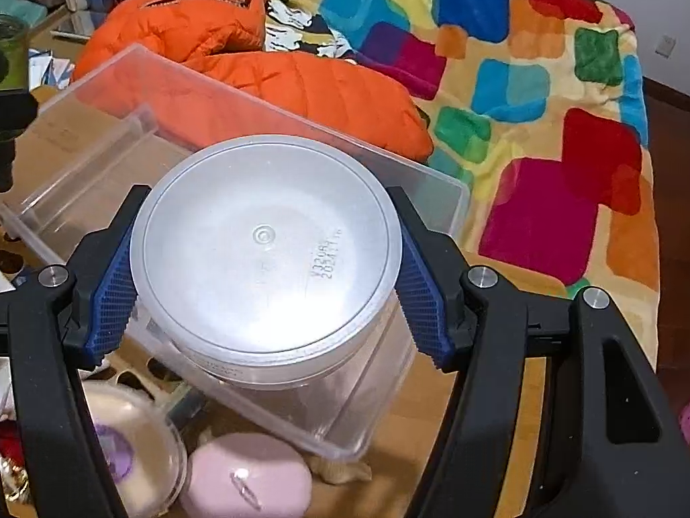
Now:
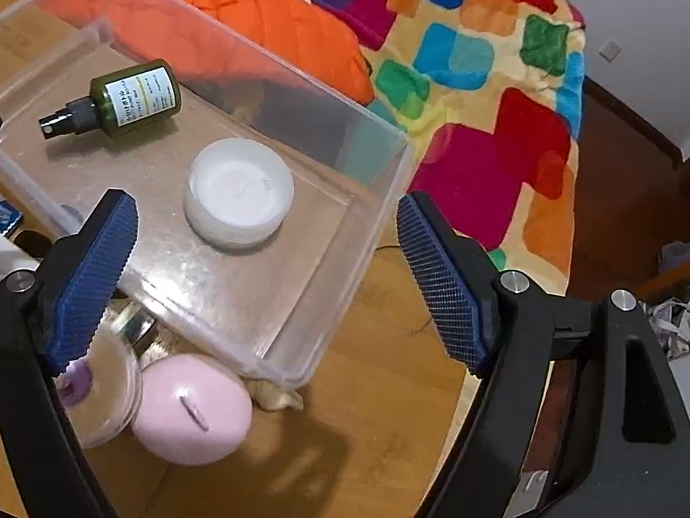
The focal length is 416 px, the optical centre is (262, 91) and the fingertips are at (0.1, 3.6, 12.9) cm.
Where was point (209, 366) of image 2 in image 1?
[263, 444]
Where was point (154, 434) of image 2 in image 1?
[203, 512]
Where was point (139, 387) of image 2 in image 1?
[186, 467]
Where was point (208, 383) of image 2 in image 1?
[262, 462]
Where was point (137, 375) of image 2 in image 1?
[183, 456]
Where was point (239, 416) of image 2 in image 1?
[298, 493]
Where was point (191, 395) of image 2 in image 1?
[243, 475]
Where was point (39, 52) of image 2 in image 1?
[85, 144]
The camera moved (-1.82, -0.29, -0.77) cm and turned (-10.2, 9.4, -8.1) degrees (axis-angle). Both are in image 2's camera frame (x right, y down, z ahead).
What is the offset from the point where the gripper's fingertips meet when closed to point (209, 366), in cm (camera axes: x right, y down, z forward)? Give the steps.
Same point in image 1: (263, 444)
Lens distortion: significant, but it mostly cancels in the depth
Without the rotation = (263, 444) rotated by (10.2, -9.4, 8.1) degrees = (158, 331)
Parallax in x = 158 − 209 = -51 px
Pixels from centre = 158 − 262 = -104 px
Depth = (focal length × move right − pixels from centre × move ahead) / parallax = (416 × (-1.82) − (-104) × (-0.77)) / (-51) = (-757.12 − 80.08) / (-51) = -837.2 / (-51) = 16.4 cm
Right of the camera ≈ -2.5 cm
Down from the camera ≈ 13.0 cm
From the fingertips = (right, down, depth) − fingertips = (-2.5, 13.0, 16.4) − (0.1, 3.6, 12.9) = (-2.6, 9.4, 3.5) cm
Is that point where the fingertips would close? no
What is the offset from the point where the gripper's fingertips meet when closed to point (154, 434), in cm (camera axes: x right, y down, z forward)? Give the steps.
Same point in image 1: (203, 512)
Lens distortion: too large to triangulate
Depth by eye ≈ 13.6 cm
Right of the camera ≈ -4.9 cm
Down from the camera ≈ 15.6 cm
From the fingertips = (right, down, depth) − fingertips = (-4.9, 15.6, 13.6) − (0.1, 3.6, 12.9) = (-5.0, 12.0, 0.7) cm
Is that point where the fingertips would close? no
